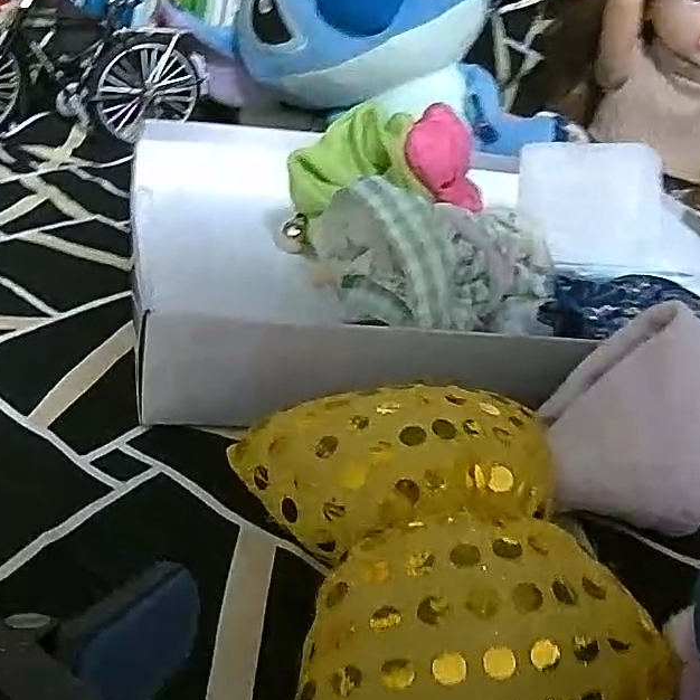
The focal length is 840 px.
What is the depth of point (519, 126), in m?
0.481
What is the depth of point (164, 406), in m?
0.231
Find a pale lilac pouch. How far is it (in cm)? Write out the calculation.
Pixel: (658, 426)
Endpoints: (646, 529), (655, 307)
Size in the image = sqrt((655 - 646)**2 + (529 - 307)**2) = 222 px
True size ~ 6.1 cm
Distance from the camera = focal length * true size / size in the image = 840 * 6.1 / 222 = 23.1 cm
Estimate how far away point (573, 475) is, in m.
0.229
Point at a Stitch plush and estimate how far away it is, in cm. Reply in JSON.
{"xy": [357, 0], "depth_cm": 40.8}
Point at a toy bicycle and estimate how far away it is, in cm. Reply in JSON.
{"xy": [55, 56], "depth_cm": 44.4}
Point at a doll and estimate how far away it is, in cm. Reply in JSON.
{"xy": [693, 79], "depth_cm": 49.8}
